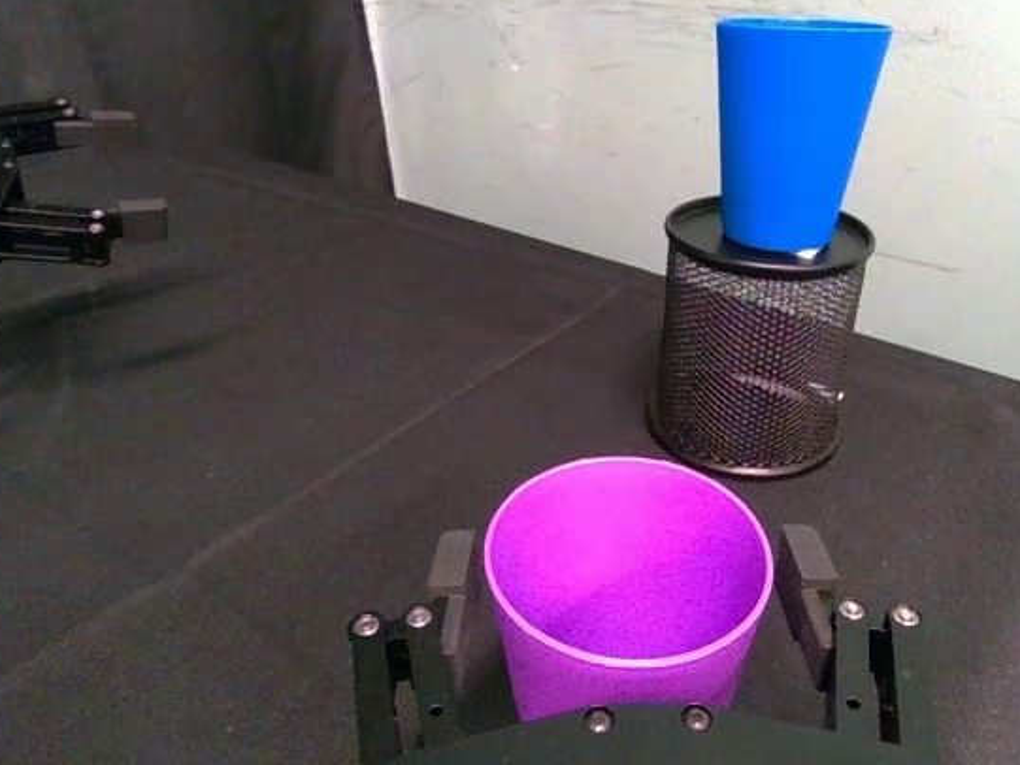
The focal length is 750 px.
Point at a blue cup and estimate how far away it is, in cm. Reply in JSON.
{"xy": [794, 78], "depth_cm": 25.4}
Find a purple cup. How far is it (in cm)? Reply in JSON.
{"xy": [626, 566], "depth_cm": 17.3}
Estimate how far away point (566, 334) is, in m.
0.429
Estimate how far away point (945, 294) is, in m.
0.661
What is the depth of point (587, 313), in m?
0.455
